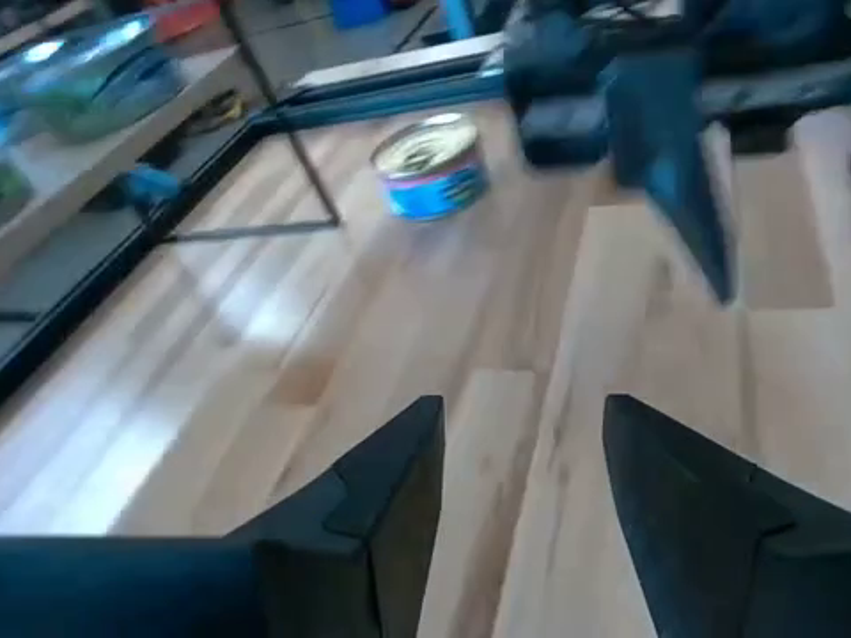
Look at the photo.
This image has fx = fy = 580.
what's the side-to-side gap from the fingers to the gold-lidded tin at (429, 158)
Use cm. From here, 4.7 centimetres left.
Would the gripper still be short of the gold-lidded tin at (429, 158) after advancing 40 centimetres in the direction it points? Nope.
